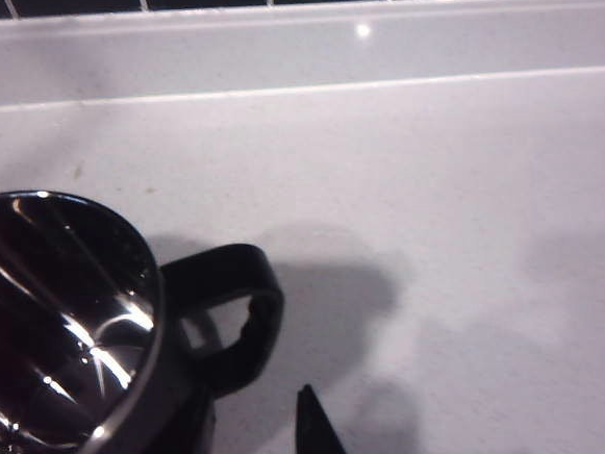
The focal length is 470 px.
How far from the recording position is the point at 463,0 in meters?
0.306

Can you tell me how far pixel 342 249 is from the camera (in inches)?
10.09

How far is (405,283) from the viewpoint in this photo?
24.4cm

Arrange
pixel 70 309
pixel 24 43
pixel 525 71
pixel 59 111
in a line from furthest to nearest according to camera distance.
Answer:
pixel 525 71
pixel 59 111
pixel 24 43
pixel 70 309

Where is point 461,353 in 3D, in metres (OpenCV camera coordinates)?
(0.074, 0.059, 0.223)

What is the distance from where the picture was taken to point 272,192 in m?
0.280

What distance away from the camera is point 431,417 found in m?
0.206

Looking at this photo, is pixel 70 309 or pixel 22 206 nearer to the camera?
pixel 22 206

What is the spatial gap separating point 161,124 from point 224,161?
0.056 meters

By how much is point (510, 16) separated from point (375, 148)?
125 mm

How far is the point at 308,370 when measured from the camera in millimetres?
218

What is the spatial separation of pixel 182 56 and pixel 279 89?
68 millimetres

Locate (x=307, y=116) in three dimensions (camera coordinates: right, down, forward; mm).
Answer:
(4, -75, 320)

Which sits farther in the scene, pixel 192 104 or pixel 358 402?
pixel 192 104

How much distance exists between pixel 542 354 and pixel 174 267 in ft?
0.588

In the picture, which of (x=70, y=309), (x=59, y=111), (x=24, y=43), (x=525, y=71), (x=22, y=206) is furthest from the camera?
(x=525, y=71)

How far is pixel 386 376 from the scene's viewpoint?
0.710 feet

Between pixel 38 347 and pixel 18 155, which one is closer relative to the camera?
pixel 38 347

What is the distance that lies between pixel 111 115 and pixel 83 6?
0.220ft

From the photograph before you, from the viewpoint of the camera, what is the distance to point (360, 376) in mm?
216

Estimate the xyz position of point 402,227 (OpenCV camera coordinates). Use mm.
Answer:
(56, 0, 266)

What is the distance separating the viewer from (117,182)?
283mm
